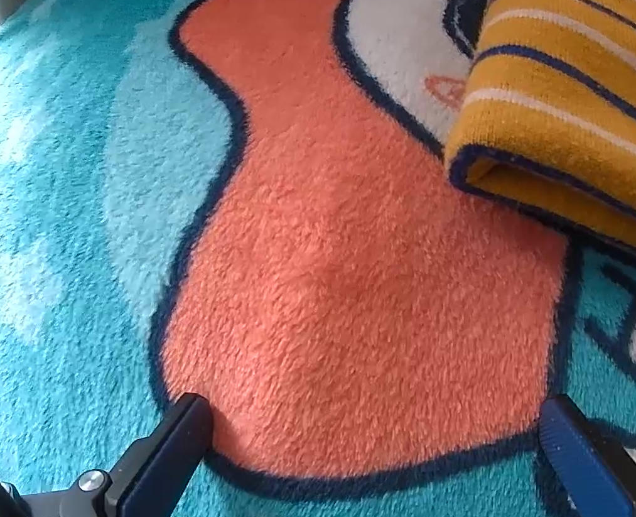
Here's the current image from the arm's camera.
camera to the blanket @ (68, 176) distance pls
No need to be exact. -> ~16 centimeters
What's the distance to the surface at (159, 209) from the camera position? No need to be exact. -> ~14 centimeters
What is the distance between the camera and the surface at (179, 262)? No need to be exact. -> ~13 centimeters
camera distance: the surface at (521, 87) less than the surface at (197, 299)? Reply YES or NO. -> YES
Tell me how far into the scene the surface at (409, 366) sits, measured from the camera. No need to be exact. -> ~11 centimeters
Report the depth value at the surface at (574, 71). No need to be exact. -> ~9 centimeters
